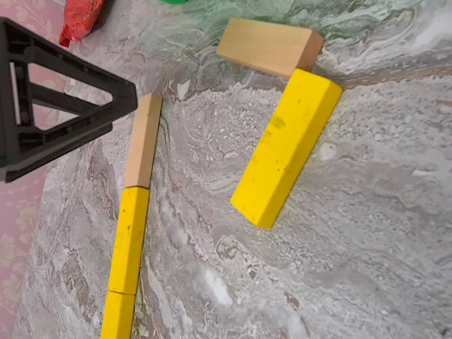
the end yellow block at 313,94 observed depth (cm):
22.2
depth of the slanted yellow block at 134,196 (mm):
363
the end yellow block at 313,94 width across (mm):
31
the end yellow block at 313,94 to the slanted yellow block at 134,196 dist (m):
0.196
